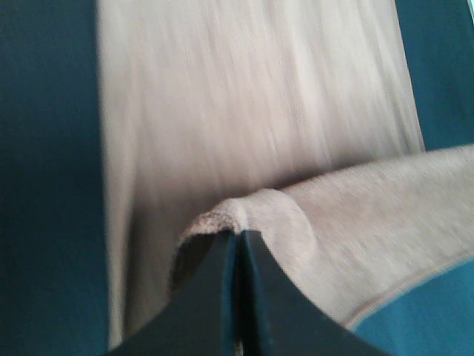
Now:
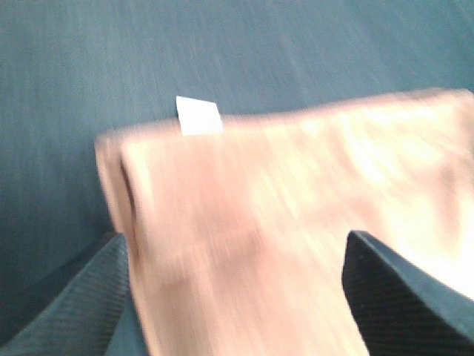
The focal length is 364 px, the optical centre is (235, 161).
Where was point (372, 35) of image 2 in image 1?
out of view
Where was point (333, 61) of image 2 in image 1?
out of view
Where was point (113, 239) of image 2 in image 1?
on the gripper
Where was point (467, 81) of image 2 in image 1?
out of view
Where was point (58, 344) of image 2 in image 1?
on the gripper
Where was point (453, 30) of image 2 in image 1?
out of view
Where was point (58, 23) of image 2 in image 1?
out of view
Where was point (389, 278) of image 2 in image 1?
on the gripper
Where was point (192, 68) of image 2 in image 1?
out of view
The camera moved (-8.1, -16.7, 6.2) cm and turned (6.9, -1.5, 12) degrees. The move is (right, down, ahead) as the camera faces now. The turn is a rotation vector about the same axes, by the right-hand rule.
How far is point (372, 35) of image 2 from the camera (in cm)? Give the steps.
In image 1: out of view, so can't triangulate
Estimated depth ≈ 34.8 cm
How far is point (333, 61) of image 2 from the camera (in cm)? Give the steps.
In image 1: out of view, so can't triangulate
Estimated depth ≈ 30.5 cm
